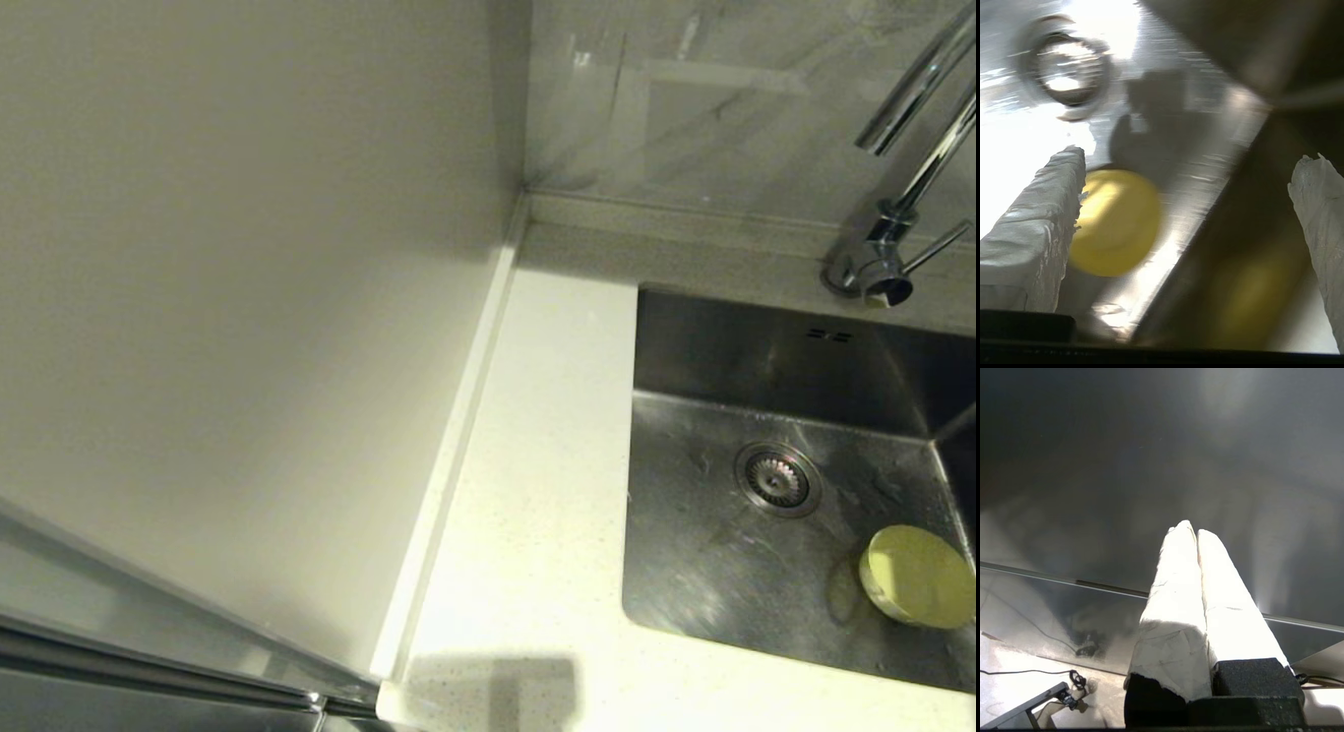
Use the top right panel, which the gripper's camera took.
<question>Point (1334, 149) vs point (1032, 162), which is nearer the lens? Answer in JSON.</question>
<answer>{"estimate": "point (1334, 149)"}</answer>
<question>Is point (1010, 192) less than 300 mm away from where the picture was taken? Answer in JSON.</question>
<answer>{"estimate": false}</answer>
<question>closer one? point (1258, 218) / point (1118, 338)
Answer in JSON.</question>
<answer>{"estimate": "point (1258, 218)"}</answer>
<question>Report the depth value at point (1272, 188). I need it in millimetres. Answer in JSON.</question>
<answer>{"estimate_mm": 359}</answer>
<question>What's the camera's distance to point (1282, 162) (millimetres)? Answer in JSON.</question>
<answer>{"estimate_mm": 368}</answer>
